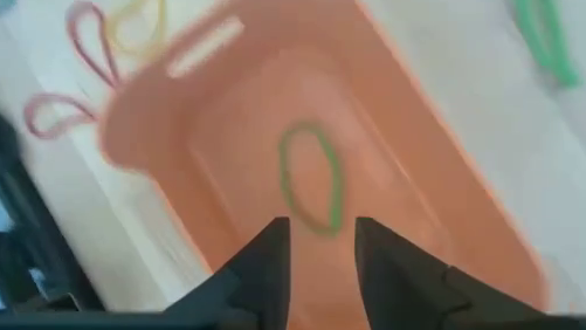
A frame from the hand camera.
Input: Which has the lower depth value, the bin at pixel (374, 199) or the spot at pixel (124, 94)?
Output: The spot at pixel (124, 94).
Input: I want to know how far the spot at pixel (198, 38) is from the camera. (Unit: cm)
Output: Approximately 18.0 cm.
Input: Is the distance from the camera to the spot at pixel (39, 194) smaller than the distance from the camera to the spot at pixel (448, 242)? Yes or no?
Output: No.
Input: Please verify whether the lens is less than 12 cm from the spot at pixel (405, 184). Yes or no?
Output: No.
Input: Which object has the greater depth, the spot at pixel (63, 11) or the spot at pixel (567, 249)?
Output: The spot at pixel (63, 11).
Input: Give the 3D distance separating the bin at pixel (374, 199) and the spot at pixel (567, 249). (Unit: cm)
Output: Approximately 11.8 cm.
